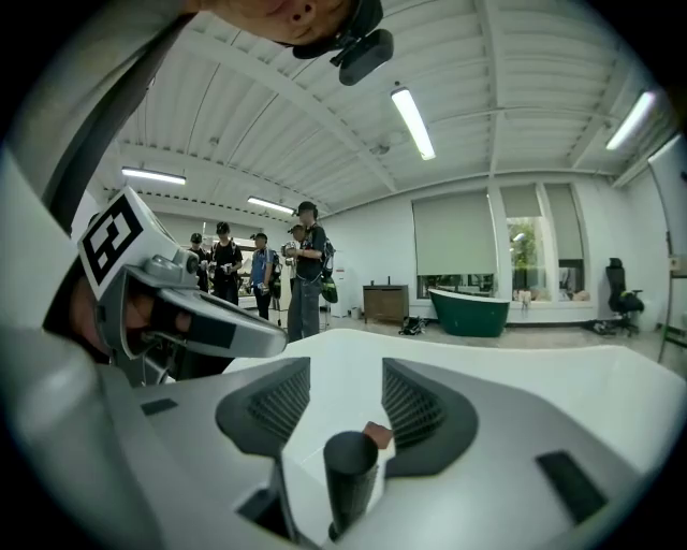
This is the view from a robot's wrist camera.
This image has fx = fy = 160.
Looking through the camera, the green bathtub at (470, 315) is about 1.90 meters away.
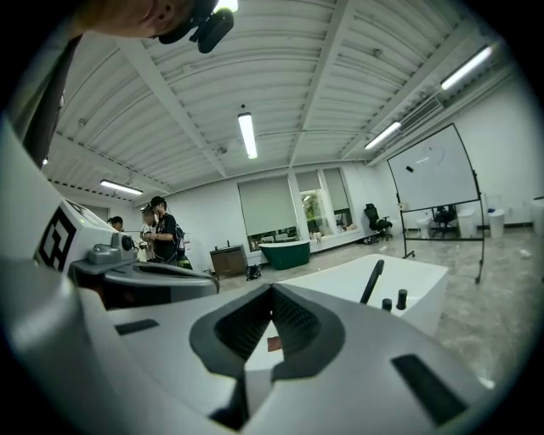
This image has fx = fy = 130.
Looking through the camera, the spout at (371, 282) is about 0.31 meters away.
